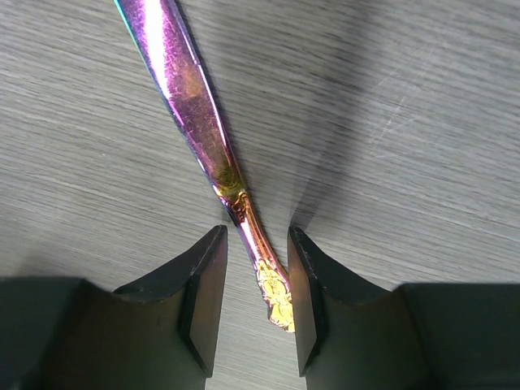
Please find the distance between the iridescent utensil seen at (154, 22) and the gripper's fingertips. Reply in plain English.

The distance from the fingertips to the iridescent utensil seen at (154, 22) is 3.7in.

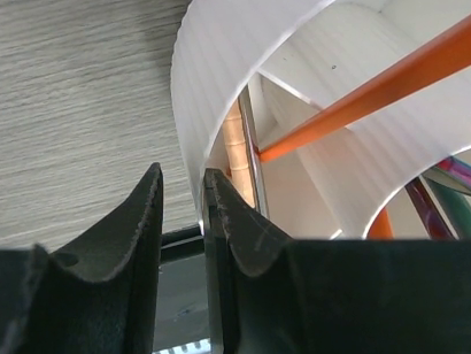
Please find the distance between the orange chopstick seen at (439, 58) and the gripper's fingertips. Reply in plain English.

The distance from the fingertips to the orange chopstick seen at (439, 58) is 3.3in.

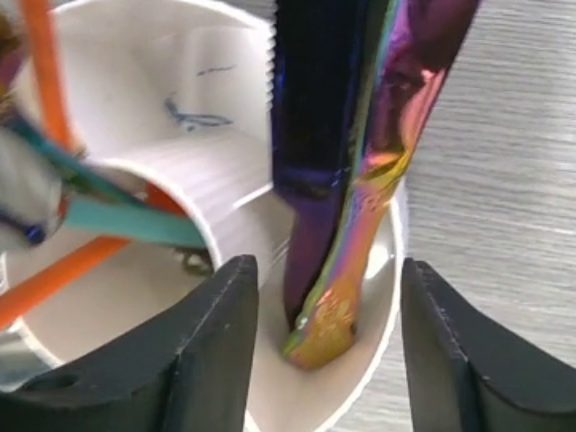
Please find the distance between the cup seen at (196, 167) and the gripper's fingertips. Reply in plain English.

The distance from the fingertips to the cup seen at (196, 167) is 2.1in.

